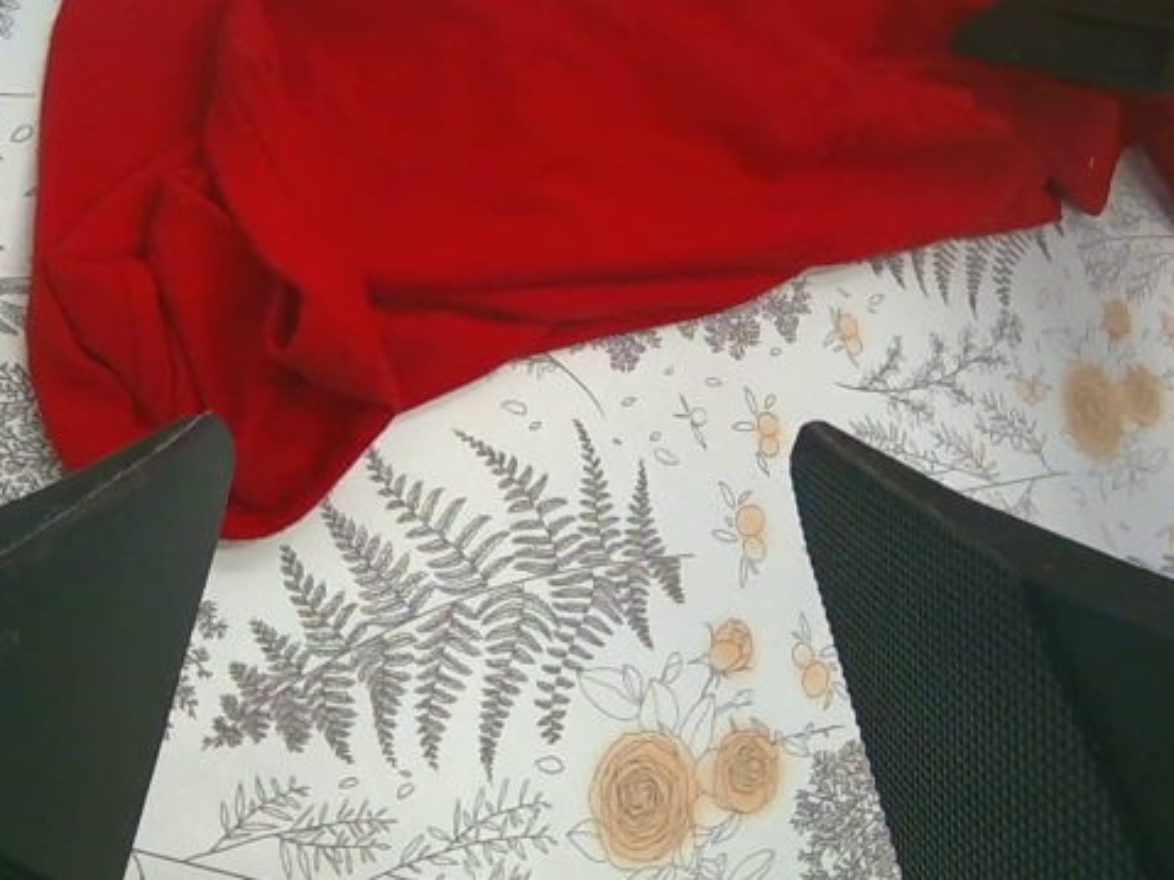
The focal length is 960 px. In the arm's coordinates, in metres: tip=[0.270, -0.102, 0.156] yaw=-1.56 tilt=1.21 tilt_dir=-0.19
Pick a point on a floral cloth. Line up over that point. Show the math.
Floral cloth: pixel (437, 712)
Where the gripper would land: (293, 502)
Offset right in the image ≈ 0.051 m
Offset up in the image ≈ -0.057 m
Image right, in the arm's axes = (cos(yaw), sin(yaw)) = (cos(-1.56), sin(-1.56)) = (0.011, -1.000)
Image up, in the arm's axes = (-sin(yaw), cos(yaw)) = (1.000, 0.011)
Move = offset right × image right + offset up × image up = 0.051 × (0.011, -1.000) + (-0.057) × (1.000, 0.011) = (-0.056, -0.052) m
Goal = tip + move = (0.270, -0.102) + (-0.056, -0.052) = (0.214, -0.154) m
Distance to move = √((-0.056)² + (-0.052)²) = 0.076 m
Already lined up (within 0.02 m)? 0.076 ≥ 0.02, so no
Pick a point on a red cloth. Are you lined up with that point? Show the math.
Red cloth: pixel (633, 79)
Where the gripper would land: (293, 502)
Offset right in the image ≈ 0.110 m
Offset up in the image ≈ 0.152 m
Image right, in the arm's axes = (cos(yaw), sin(yaw)) = (cos(-1.56), sin(-1.56)) = (0.011, -1.000)
Image up, in the arm's axes = (-sin(yaw), cos(yaw)) = (1.000, 0.011)
Move = offset right × image right + offset up × image up = 0.110 × (0.011, -1.000) + 0.152 × (1.000, 0.011) = (0.153, -0.108) m
Goal = tip + move = (0.270, -0.102) + (0.153, -0.108) = (0.423, -0.210) m
Distance to move = √(0.153² + (-0.108)²) = 0.187 m
Lined up (within 0.02 m)? 0.187 ≥ 0.02, so no
